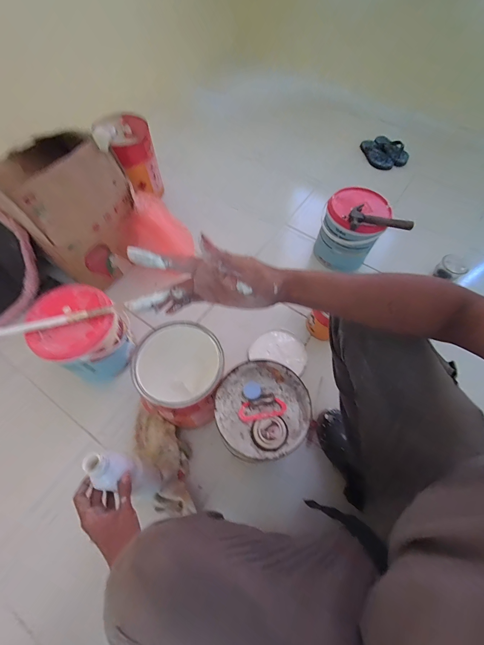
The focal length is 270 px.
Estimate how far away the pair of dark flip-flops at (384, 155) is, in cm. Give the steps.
Edges: (362, 153), (408, 153)
Actual size ≈ 20.4 cm
Size in the image = 408 − 362 = 46 px
Distance = focal length × actual size ÷ size in the image = 270 × 20.4 ÷ 46 = 119.7 cm
